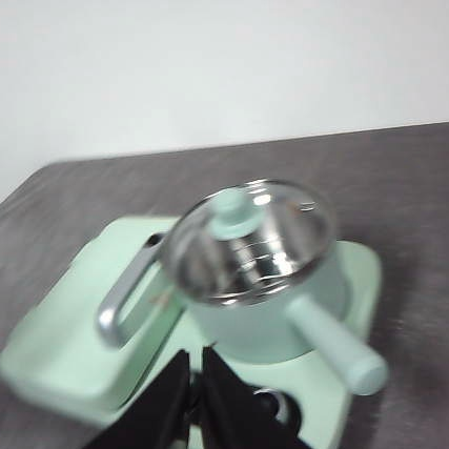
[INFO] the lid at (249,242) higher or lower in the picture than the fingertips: higher
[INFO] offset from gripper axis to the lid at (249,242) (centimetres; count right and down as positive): [4.9, 7.1]
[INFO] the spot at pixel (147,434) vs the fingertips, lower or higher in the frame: lower
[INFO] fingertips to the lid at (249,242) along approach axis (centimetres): 28.5
